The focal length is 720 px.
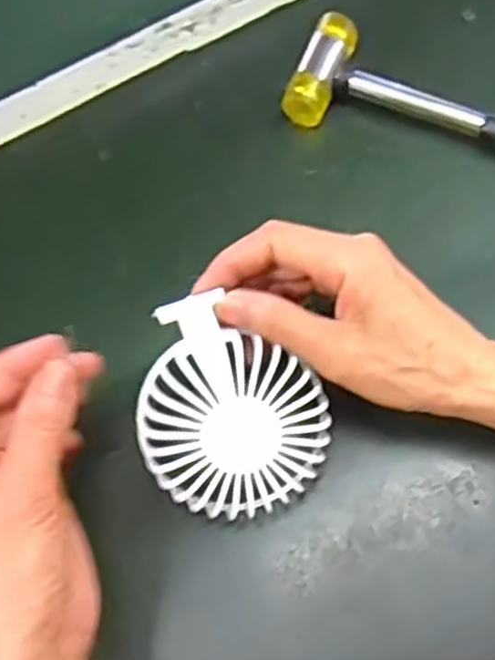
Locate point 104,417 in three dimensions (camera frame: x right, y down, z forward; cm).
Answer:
(-7.1, 4.6, 37.8)

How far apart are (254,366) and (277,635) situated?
132mm

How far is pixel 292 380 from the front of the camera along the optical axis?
1.080ft

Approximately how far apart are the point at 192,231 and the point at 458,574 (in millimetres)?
237

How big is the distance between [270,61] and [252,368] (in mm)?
211

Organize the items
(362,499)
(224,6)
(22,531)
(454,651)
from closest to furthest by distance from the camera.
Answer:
(22,531)
(454,651)
(362,499)
(224,6)

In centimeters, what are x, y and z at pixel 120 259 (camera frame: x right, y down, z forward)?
(-6.9, -3.7, 43.0)

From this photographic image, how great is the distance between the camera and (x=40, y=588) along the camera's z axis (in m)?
0.278

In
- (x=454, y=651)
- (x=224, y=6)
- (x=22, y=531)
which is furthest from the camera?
(x=224, y=6)

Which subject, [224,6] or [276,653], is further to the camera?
[224,6]

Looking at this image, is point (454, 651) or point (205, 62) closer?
point (454, 651)

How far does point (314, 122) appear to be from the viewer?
432mm

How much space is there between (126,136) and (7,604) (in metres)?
0.270

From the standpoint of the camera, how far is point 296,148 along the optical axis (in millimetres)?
439

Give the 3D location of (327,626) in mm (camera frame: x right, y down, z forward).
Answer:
(38, 145, 334)

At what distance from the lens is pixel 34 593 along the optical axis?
0.276m

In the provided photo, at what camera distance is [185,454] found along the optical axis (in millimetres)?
323

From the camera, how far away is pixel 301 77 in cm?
42.6

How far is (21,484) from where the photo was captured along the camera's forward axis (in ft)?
0.961

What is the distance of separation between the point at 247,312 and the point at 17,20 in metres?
0.658

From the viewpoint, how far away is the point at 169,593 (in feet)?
1.142

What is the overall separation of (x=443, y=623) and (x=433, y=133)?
0.270m

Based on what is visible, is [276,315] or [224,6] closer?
[276,315]
